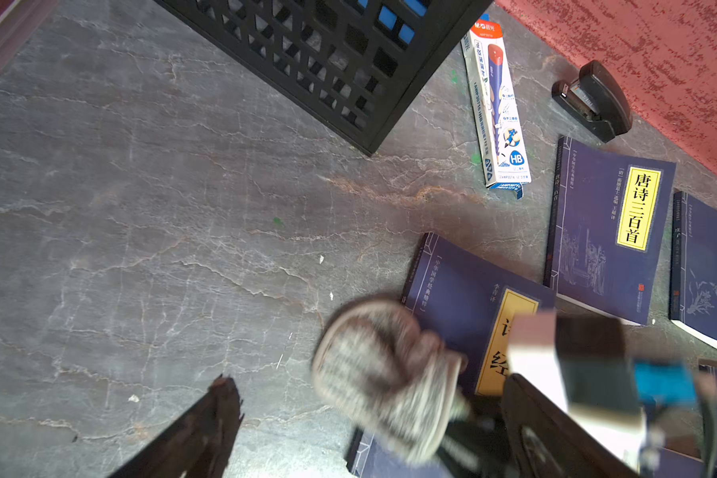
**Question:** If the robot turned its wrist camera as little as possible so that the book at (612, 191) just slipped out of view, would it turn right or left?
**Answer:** left

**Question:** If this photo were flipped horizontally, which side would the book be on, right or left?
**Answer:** left

